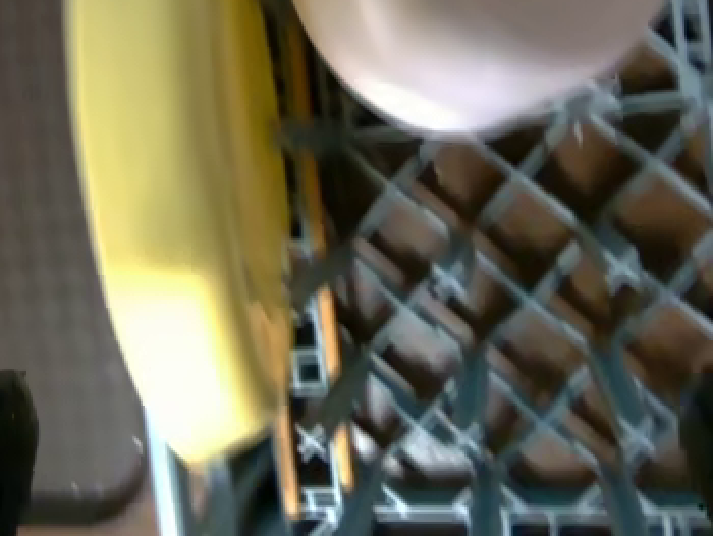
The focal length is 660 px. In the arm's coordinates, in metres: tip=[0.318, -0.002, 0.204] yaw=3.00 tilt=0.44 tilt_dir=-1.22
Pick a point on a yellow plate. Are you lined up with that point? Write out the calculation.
Yellow plate: at (172, 76)
Going straight down, the gripper lands at: (450, 238)
Error right in the picture ≈ -0.045 m
Error up in the picture ≈ 0.055 m
Picture right, in the arm's axes = (cos(yaw), sin(yaw)) = (cos(3.00), sin(3.00)) = (-0.990, 0.141)
Picture up, in the arm's axes = (-sin(yaw), cos(yaw)) = (-0.141, -0.990)
Move = error right × picture right + error up × picture up = -0.045 × (-0.990, 0.141) + 0.055 × (-0.141, -0.990) = (0.037, -0.061) m
New position = tip + move = (0.318, -0.002) + (0.037, -0.061) = (0.355, -0.063) m
Distance to move = √(0.037² + (-0.061)²) = 0.071 m
Lined up (within 0.02 m)? 0.071 ≥ 0.02, so no
